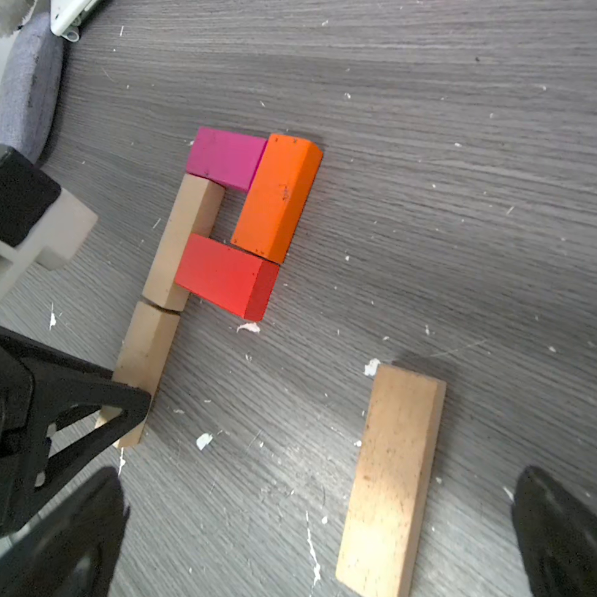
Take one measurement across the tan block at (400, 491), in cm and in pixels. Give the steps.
Physical size ≈ 2.6 cm
Edge pixels: (354, 483), (426, 496)
Size in pixels = √((426 - 354)² + (496 - 483)²) = 73 px
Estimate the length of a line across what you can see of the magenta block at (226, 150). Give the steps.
Physical size ≈ 2.8 cm
Edge pixels: (215, 181), (233, 133)
Size in pixels = √((233 - 215)² + (181 - 133)²) = 51 px
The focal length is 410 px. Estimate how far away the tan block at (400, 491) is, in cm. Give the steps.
Depth = focal length × physical size / size in pixels = 410 × 2.6 / 73 = 14.6 cm
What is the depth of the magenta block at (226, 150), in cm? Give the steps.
Depth = focal length × physical size / size in pixels = 410 × 2.8 / 51 = 22.5 cm
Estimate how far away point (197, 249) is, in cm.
23.3
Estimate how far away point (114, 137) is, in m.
0.342
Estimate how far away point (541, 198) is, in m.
0.157
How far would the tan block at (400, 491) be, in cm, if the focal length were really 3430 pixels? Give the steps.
Depth = focal length × physical size / size in pixels = 3430 × 2.6 / 73 = 122.2 cm
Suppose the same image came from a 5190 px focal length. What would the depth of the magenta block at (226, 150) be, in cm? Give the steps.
Depth = focal length × physical size / size in pixels = 5190 × 2.8 / 51 = 284.9 cm
